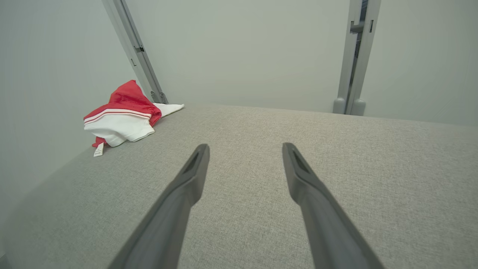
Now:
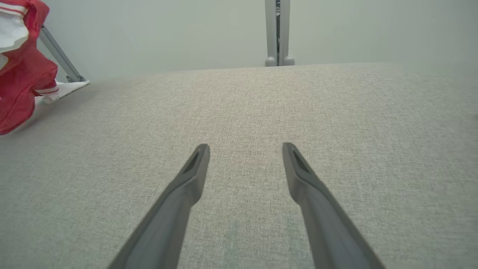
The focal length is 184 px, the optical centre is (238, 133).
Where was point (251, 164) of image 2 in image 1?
[356, 222]
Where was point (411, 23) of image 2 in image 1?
out of view
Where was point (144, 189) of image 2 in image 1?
[255, 224]
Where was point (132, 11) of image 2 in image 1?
[217, 46]
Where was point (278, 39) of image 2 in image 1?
[351, 82]
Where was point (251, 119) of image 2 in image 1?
[349, 174]
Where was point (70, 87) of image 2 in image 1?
[168, 109]
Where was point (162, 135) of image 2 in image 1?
[263, 173]
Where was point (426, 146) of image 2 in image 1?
out of view
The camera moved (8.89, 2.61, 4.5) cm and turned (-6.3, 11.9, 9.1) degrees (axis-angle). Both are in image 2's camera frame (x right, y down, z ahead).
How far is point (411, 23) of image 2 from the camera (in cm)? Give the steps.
Same point in image 1: out of view, so can't triangulate
Estimated depth ≈ 53.9 cm
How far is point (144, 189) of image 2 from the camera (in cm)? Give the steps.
Same point in image 1: (255, 224)
Lens distortion: small
Corrected for the turn = (255, 224) rotated by (6.3, -11.9, -9.1) degrees = (229, 199)
Parallax in x = 229 - 144 = 85 px
Pixels from centre = 229 - 238 = -9 px
Depth = (focal length · move right - pixels from centre · move ahead) / parallax = (184 · 8.89 - (-9) · 4.5) / 85 = (1635.76 - (-40.5)) / 85 = 1676.26 / 85 = 19.7 cm
